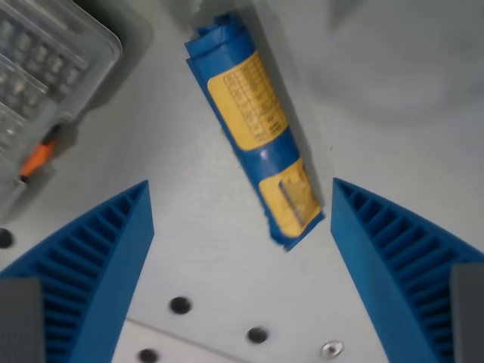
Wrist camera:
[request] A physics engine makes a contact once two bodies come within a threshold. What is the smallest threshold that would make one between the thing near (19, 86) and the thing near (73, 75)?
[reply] 0.023 m
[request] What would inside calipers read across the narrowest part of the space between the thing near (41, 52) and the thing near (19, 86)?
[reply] 0.015 m
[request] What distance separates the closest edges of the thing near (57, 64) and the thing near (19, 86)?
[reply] 0.018 m
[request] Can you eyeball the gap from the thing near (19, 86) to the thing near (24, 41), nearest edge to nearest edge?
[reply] 0.017 m
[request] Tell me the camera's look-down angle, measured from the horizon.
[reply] 65°
